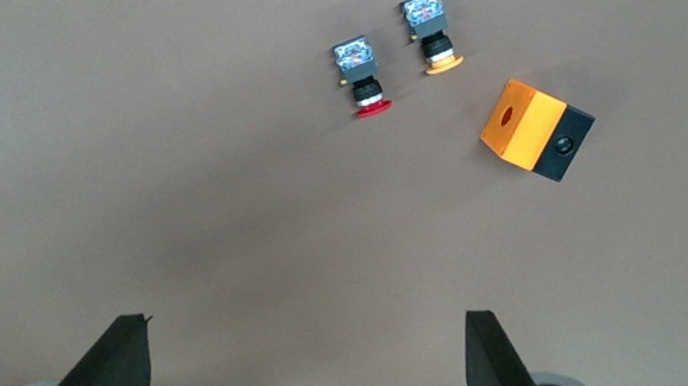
Would the hand remain short of the orange box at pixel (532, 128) following a 80 centimeters forward move along its axis? Nope
Which way must you shift to be aligned with the orange box: left or right? Right
Please state the horizontal and vertical adjustment that aligns the gripper's axis with the red-capped button at pixel (362, 77). Use centimeters. Right: 3.4 centimeters, up: 6.5 centimeters
To center the yellow-capped button at pixel (433, 31) on the gripper's axis, what sideways and vertical motion is required, in centimeters? Right: 10.2 centimeters, up: 10.9 centimeters
From the end effector's own viewpoint, up or down to point at the orange box? Up
Along the viewing direction, how far away is the yellow-capped button at pixel (433, 31), in centimeters? 52.3 centimeters
